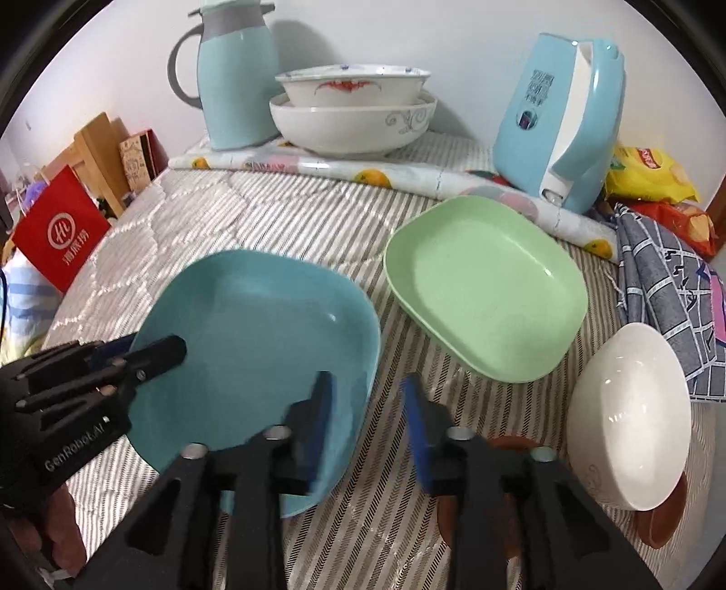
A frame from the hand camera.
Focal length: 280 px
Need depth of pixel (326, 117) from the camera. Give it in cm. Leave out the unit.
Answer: 20.7
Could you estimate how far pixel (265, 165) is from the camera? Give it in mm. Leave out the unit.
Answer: 270
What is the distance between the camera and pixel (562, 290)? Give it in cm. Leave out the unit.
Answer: 18.3
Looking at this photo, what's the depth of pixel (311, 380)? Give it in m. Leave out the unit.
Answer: 0.151
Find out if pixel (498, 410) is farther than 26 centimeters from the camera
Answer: no
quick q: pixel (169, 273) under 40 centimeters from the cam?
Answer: yes
